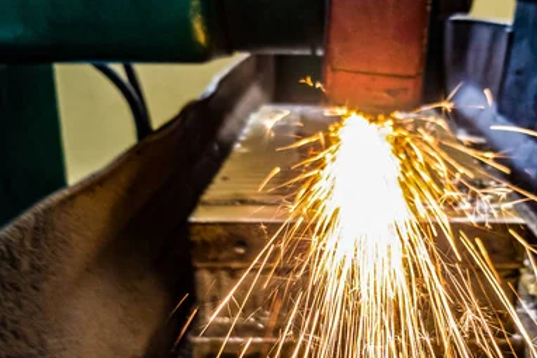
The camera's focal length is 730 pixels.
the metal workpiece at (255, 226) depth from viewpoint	38.7 cm
